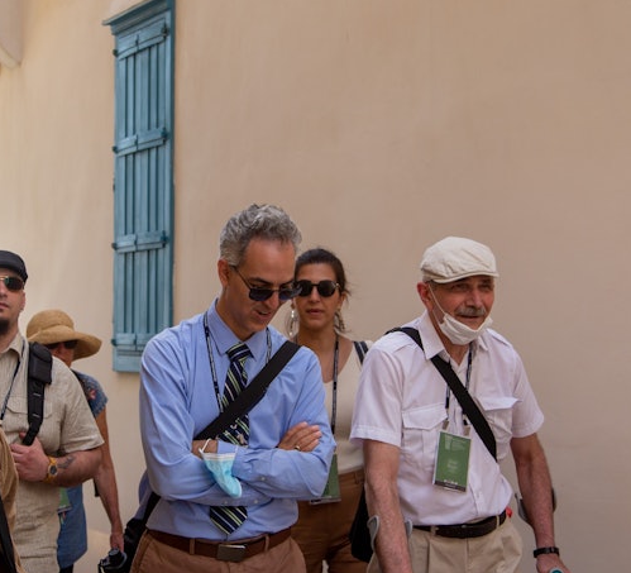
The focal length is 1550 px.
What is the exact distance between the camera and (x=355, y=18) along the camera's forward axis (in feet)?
21.6

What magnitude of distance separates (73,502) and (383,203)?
1815mm

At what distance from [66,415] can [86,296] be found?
4026 millimetres

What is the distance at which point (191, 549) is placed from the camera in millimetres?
4093

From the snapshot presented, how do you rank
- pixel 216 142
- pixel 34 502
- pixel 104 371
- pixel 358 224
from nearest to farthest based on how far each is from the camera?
pixel 34 502, pixel 358 224, pixel 216 142, pixel 104 371

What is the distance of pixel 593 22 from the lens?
5.18 meters

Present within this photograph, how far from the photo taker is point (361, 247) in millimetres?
6538

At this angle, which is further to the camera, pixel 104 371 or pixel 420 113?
pixel 104 371

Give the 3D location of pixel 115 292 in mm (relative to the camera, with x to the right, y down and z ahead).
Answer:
(-1163, 37, 9009)

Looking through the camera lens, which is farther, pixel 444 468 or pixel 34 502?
pixel 34 502

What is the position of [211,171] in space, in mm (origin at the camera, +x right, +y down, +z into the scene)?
(-529, -587, 7923)

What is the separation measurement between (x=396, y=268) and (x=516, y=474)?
126cm

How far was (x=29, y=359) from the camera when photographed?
5.58 metres

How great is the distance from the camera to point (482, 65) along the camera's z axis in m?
5.74

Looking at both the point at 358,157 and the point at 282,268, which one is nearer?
the point at 282,268

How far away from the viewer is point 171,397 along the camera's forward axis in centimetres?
407

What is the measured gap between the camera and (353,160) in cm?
659

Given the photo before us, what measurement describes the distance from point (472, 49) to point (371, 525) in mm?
2077

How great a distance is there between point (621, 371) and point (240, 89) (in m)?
3.17

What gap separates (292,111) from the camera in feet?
23.3

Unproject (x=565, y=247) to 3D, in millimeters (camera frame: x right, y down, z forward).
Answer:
(850, -133, 5298)

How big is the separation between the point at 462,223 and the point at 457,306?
1.27 metres

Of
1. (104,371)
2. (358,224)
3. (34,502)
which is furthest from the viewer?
(104,371)
